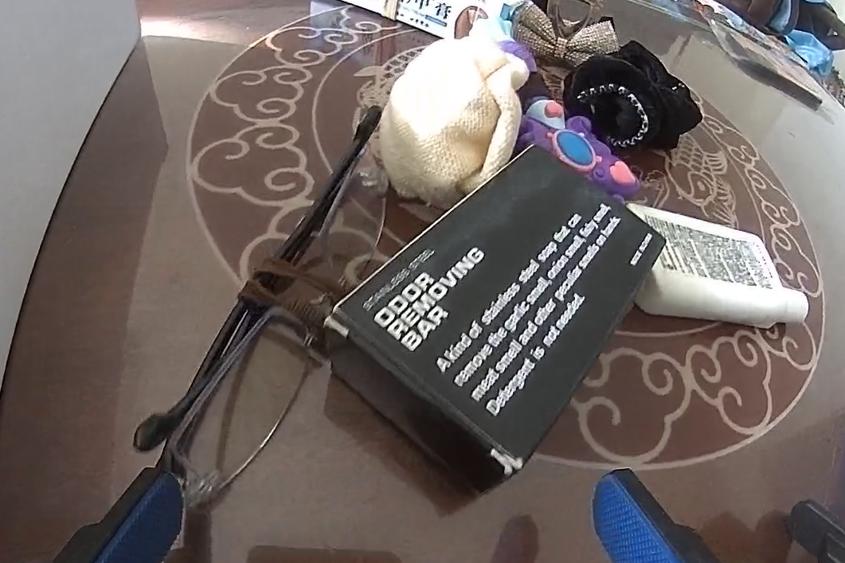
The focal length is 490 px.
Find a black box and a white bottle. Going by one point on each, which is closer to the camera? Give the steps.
Black box: at (489, 314), depth ≈ 12.1 cm
White bottle: at (716, 267), depth ≈ 16.8 cm
Depths: 12.1 < 16.8
Closer to the camera: black box
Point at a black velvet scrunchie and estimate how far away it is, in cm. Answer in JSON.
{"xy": [628, 99], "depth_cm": 18.3}
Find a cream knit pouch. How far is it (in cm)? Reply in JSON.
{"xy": [449, 123], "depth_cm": 14.5}
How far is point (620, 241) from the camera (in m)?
0.139
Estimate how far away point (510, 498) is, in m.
0.132
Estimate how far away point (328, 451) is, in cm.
13.4
